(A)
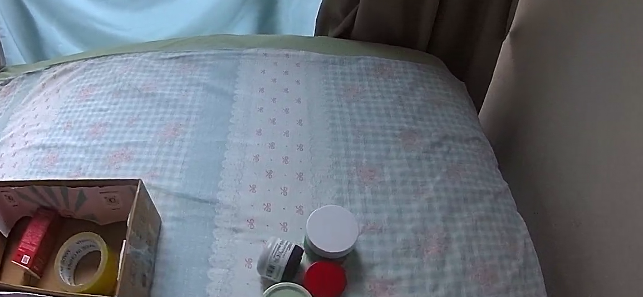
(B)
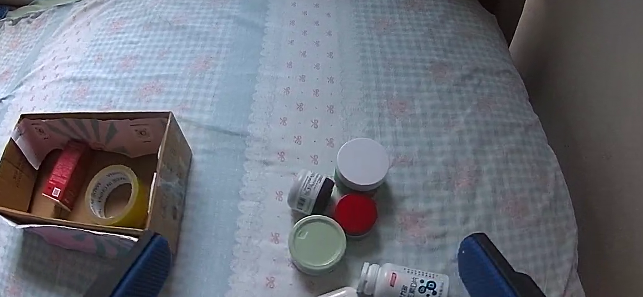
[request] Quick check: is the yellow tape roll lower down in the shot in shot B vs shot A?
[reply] No.
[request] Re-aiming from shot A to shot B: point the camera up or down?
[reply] Down.
